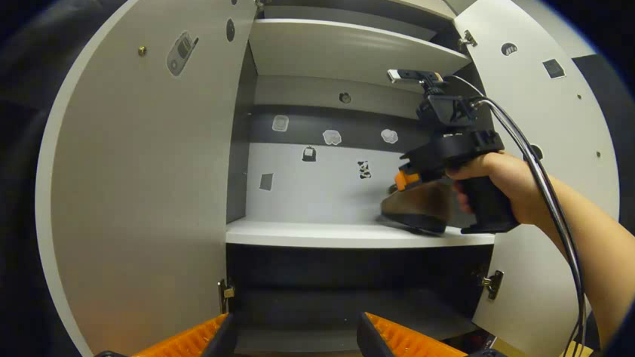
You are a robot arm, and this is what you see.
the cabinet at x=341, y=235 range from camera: 323 mm
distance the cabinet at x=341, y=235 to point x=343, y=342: 192 mm
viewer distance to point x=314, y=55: 509 mm
